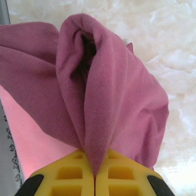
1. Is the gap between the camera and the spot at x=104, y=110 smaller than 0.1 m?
yes
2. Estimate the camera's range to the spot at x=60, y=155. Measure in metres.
0.224 m
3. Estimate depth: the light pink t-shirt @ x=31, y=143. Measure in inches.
9.1 in
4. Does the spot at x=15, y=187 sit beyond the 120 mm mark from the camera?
yes
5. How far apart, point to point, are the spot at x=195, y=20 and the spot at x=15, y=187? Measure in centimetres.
40.5 cm
